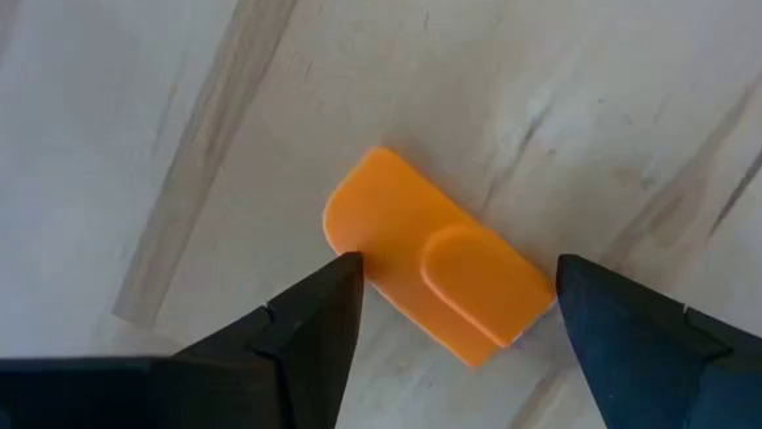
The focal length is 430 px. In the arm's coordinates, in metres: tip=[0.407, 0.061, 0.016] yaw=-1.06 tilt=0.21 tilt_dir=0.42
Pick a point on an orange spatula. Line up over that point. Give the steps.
Orange spatula: pixel (434, 273)
Going straight down, the gripper lands at: (462, 270)
Gap right in the image ≈ -0.008 m
Gap up in the image ≈ 0.001 m
Image right, in the arm's axes = (cos(yaw), sin(yaw)) = (cos(-1.06), sin(-1.06)) = (0.489, -0.872)
Image up, in the arm's axes = (-sin(yaw), cos(yaw)) = (0.872, 0.489)
Move = gap right * image right + gap up * image up = -0.008 * (0.489, -0.872) + 0.001 * (0.872, 0.489) = (-0.003, 0.007) m
Goal = tip + move = (0.407, 0.061) + (-0.003, 0.007) = (0.404, 0.068) m
Length of the move = sqrt((-0.003)^2 + 0.007^2) = 0.008 m
Already lined up (within 0.02 m)? 0.008 < 0.02, so yes
